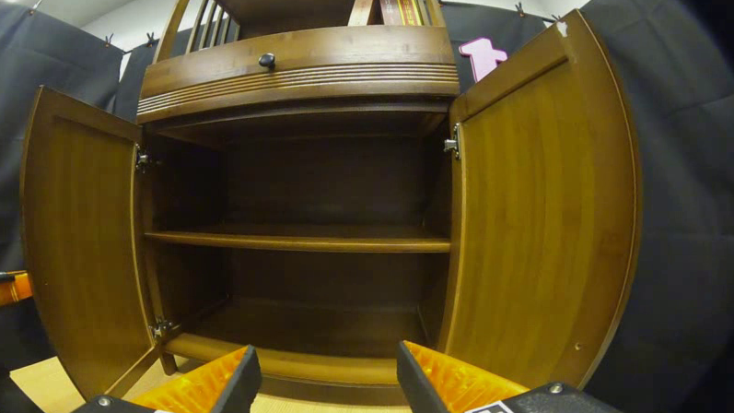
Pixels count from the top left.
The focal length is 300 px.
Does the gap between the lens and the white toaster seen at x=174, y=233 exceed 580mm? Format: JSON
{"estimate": null}

Give the pixel coordinates of a wooden shoe cabinet. Format: JSON
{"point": [296, 70]}

How far off is the point at x=175, y=27 from the point at x=280, y=241, in mm? Format: JSON
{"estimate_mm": 658}

